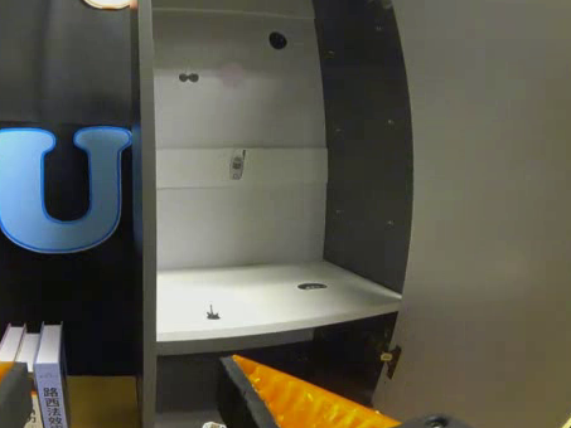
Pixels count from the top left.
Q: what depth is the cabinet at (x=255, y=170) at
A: 0.738 meters from the camera.
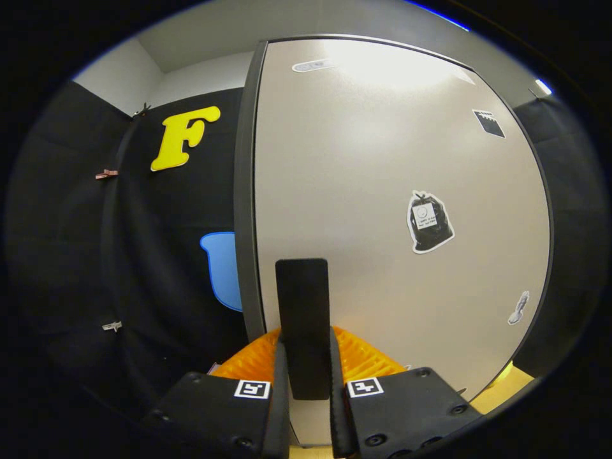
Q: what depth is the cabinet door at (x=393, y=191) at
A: 0.165 meters from the camera.
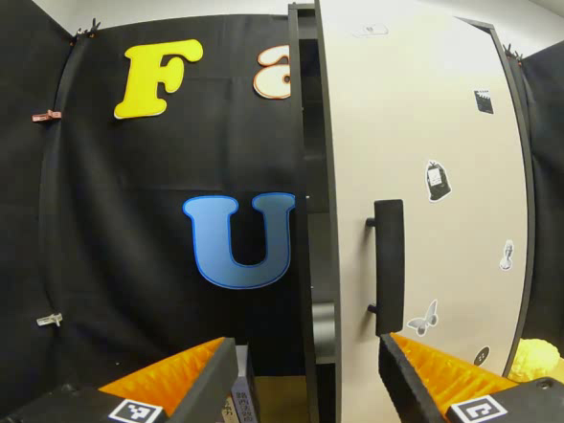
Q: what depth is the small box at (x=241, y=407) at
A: 0.487 meters from the camera.
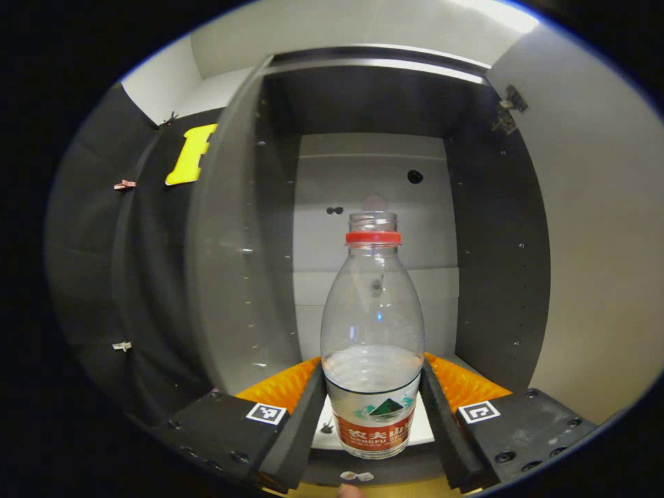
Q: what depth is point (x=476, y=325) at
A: 0.328 meters from the camera.
